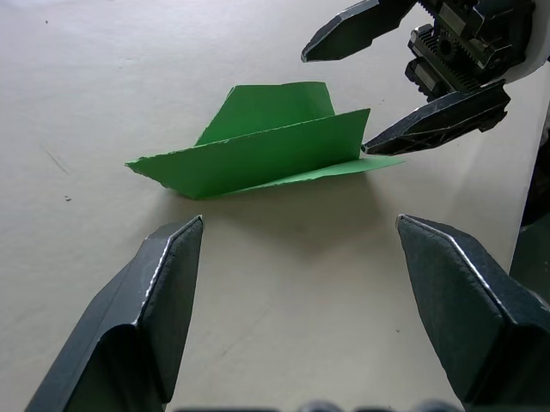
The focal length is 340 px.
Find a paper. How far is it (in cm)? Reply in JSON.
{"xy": [273, 135], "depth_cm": 16.1}
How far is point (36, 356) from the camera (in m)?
0.113
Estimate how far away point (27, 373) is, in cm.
11.0
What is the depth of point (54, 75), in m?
0.185
